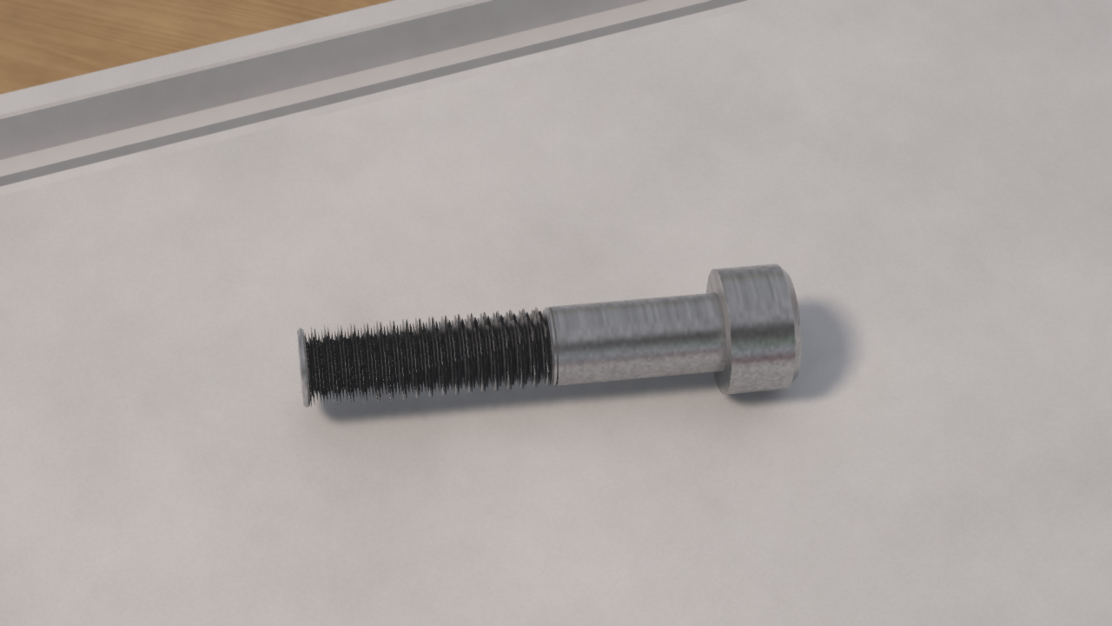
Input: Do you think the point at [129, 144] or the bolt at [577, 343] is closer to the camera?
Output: That's the bolt at [577, 343].
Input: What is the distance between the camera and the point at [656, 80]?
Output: It's 682 millimeters away.
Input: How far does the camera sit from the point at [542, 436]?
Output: The camera is 596 millimeters from the point at [542, 436].
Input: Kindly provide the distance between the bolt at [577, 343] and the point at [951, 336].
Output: That's roughly 103 millimeters.
